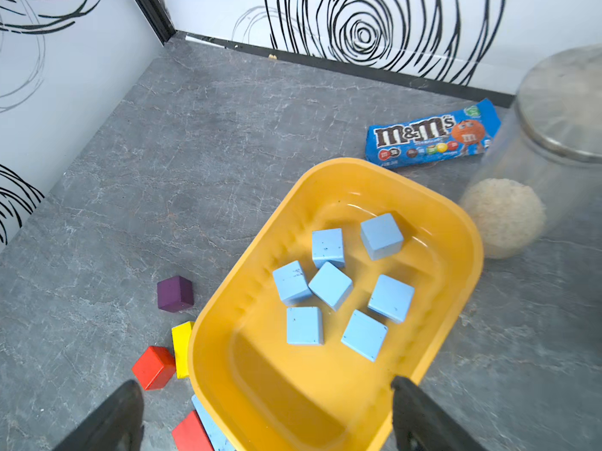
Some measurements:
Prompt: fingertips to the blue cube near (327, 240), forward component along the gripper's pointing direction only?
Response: 18.9 cm

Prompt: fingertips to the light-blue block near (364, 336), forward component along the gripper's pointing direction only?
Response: 11.9 cm

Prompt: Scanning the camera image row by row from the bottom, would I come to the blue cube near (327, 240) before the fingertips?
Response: No

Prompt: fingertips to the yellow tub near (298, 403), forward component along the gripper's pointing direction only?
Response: 10.8 cm

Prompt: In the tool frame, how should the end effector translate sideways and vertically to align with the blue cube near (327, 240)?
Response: Right 5.9 cm and down 4.9 cm

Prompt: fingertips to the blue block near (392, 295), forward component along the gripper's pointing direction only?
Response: 13.7 cm

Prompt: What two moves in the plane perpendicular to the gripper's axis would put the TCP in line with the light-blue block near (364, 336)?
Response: Right 8.3 cm and down 9.8 cm

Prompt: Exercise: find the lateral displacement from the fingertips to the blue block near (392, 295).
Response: Right 10.9 cm

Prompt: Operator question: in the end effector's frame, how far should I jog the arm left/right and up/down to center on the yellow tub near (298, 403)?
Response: Right 2.9 cm and down 16.7 cm

